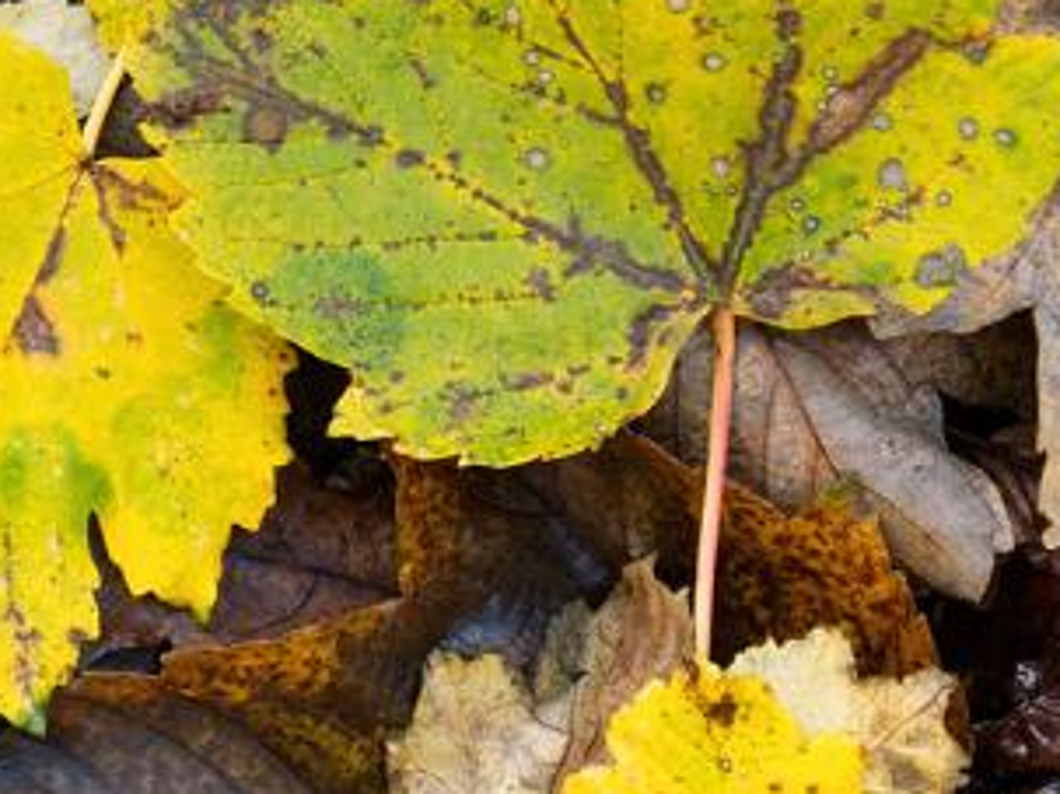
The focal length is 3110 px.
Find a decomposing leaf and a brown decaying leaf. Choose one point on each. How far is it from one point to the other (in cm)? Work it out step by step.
Decomposing leaf: pixel (613, 96), depth ~ 43.7 cm
Brown decaying leaf: pixel (851, 442), depth ~ 46.5 cm
Gap in the image plane ~ 6.3 cm
Depth gap = 46.5 - 43.7 = 2.8 cm
Distance = sqrt(gap in the image plane**2 + depth gap**2) = sqrt(6.3**2 + 2.8**2) = 6.9 cm
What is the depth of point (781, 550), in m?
0.46
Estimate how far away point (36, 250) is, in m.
0.44
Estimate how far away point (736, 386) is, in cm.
46.5
